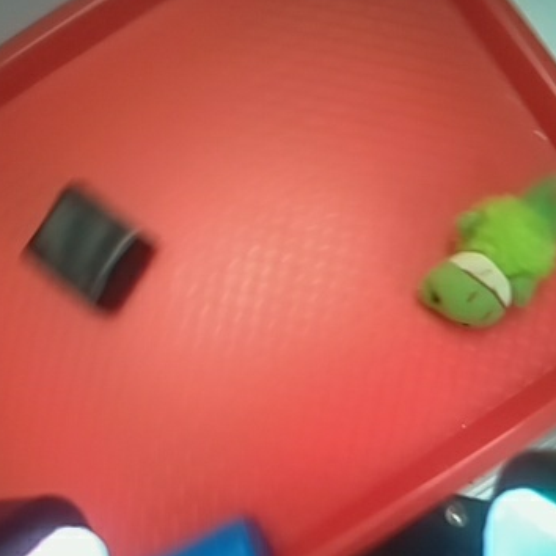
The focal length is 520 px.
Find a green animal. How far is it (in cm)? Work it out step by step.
Location: (509, 234)
Opposite edges: (460, 324), (540, 183)
Apparent span = sqrt((540 - 460)**2 + (324 - 183)**2) = 162 px
Physical span ~ 7.3 cm
Depth = focal length * physical span / apparent span = 520 * 7.3 / 162 = 23.4 cm
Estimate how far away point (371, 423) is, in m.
0.247
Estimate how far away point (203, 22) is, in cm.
26.0
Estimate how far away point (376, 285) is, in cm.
25.1
